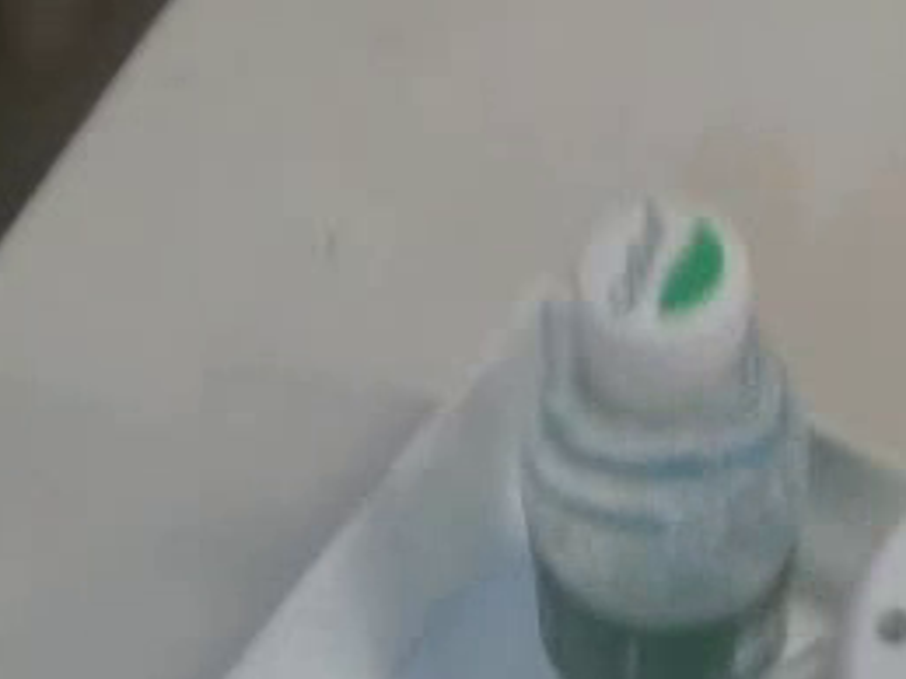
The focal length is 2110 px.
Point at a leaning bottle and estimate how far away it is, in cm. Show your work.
Position in the image: (655, 491)
Edges: (519, 463), (806, 463)
Span in pixels = 806 - 519 = 287 px
Real span: about 6.0 cm
Distance = focal length * real span / span in pixels = 2110 * 6.0 / 287 = 44.1 cm
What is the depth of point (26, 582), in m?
0.59
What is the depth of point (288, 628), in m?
0.49
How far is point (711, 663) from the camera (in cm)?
48.1
